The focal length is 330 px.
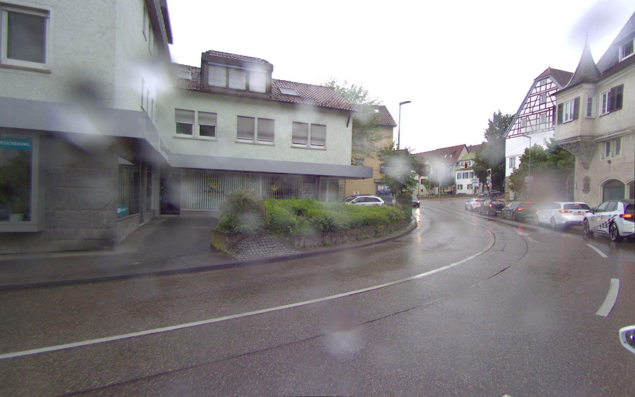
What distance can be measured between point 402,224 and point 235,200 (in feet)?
34.5

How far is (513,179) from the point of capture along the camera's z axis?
143 feet

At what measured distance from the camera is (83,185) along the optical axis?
846 cm

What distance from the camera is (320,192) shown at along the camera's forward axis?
2459cm

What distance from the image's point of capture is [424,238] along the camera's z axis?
42.7 ft

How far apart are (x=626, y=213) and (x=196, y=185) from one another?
1903 centimetres

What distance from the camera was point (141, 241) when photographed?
31.7 feet

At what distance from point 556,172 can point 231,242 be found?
36.1 metres

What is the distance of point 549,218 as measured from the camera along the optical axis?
18.5 meters

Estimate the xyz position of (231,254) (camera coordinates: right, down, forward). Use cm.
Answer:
(-236, 136, 866)

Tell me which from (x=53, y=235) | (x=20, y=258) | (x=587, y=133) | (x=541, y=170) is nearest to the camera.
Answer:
(x=20, y=258)

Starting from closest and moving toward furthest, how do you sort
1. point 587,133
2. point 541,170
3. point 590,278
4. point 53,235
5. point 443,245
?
1. point 590,278
2. point 53,235
3. point 443,245
4. point 587,133
5. point 541,170

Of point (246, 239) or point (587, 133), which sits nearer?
point (246, 239)

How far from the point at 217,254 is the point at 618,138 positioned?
24.8 m

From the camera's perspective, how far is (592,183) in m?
22.6

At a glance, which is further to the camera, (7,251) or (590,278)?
(7,251)

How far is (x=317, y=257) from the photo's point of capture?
427 inches

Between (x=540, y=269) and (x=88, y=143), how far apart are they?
11.3 metres

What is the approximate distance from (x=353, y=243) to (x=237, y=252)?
173 inches

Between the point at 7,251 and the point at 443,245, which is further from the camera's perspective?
the point at 443,245

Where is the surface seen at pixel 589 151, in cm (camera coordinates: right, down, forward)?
(1908, -340, 2308)

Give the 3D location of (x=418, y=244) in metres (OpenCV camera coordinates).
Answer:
(3.50, 1.48, 11.51)

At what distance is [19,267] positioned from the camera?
7917mm
